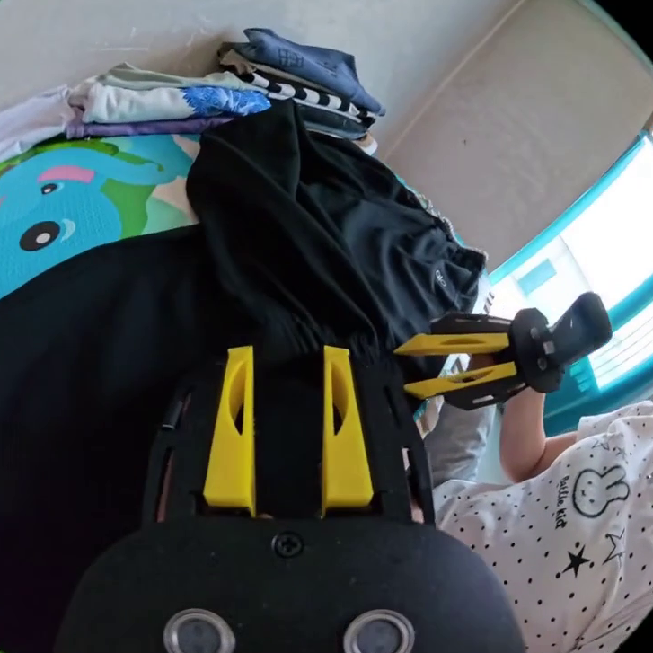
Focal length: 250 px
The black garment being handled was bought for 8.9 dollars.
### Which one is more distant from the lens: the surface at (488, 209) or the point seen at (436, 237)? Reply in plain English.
That's the surface at (488, 209).

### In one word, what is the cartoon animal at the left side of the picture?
Elephant

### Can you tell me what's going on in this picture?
Two grippers with yellow fingers are handling a black garment on a bed, with folded clothes stacked behind it and a person in a white dotted top at the right.

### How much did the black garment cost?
8.9 dollars

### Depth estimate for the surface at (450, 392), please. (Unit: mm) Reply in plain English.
The camera is 199 mm from the surface at (450, 392).

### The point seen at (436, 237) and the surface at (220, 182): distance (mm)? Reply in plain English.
I get 419 mm.

